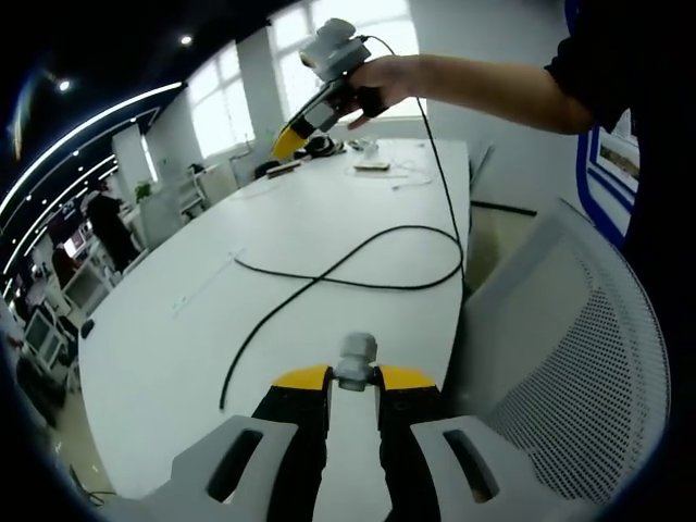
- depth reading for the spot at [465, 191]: 709 mm
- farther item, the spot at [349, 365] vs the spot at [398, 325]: the spot at [398, 325]
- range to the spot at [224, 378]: 297 mm
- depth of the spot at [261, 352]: 336 mm
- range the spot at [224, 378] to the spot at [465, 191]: 854 mm
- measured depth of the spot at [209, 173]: 2676 mm
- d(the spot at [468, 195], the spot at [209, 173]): 3322 mm
